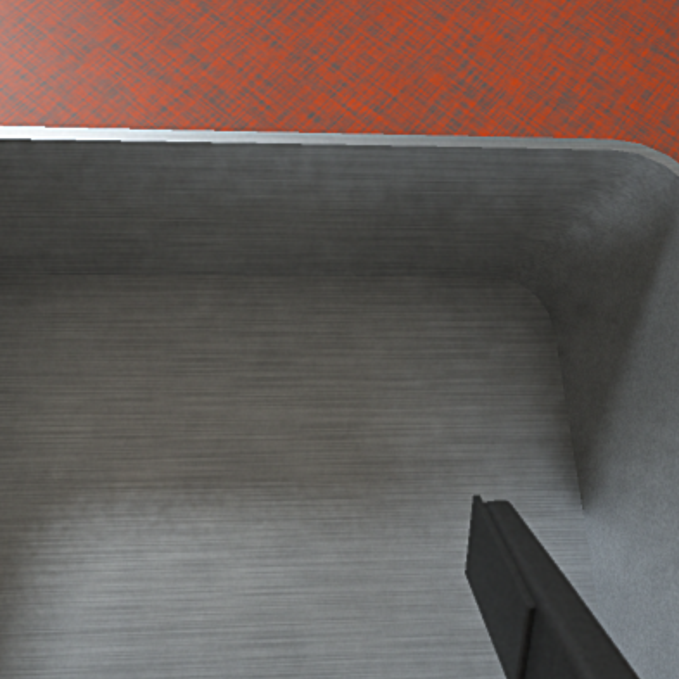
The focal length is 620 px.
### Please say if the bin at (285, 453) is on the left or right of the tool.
Right

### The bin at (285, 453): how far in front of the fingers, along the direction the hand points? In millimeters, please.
92 mm

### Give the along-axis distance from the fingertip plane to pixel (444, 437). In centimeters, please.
9.7 cm

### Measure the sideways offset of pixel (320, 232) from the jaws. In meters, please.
Right: 0.022 m

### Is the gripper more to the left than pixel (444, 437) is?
Yes

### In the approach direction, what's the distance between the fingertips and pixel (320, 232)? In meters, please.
0.104 m

